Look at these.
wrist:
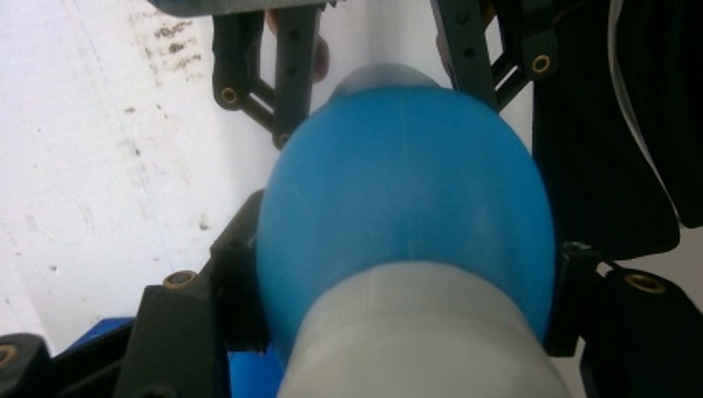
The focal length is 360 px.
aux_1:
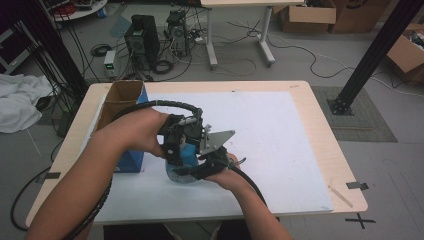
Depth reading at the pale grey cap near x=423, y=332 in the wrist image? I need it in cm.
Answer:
roughly 4.6 cm
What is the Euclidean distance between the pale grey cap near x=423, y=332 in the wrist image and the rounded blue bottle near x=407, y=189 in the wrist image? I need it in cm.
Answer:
roughly 2.6 cm
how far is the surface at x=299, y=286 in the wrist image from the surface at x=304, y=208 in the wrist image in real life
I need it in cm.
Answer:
roughly 1.5 cm
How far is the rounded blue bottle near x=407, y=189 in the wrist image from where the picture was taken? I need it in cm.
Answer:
roughly 6.4 cm
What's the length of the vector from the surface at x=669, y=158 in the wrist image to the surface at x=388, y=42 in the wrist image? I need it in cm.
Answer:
roughly 29.0 cm
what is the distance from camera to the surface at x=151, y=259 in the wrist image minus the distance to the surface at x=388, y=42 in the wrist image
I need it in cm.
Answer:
roughly 7.2 cm
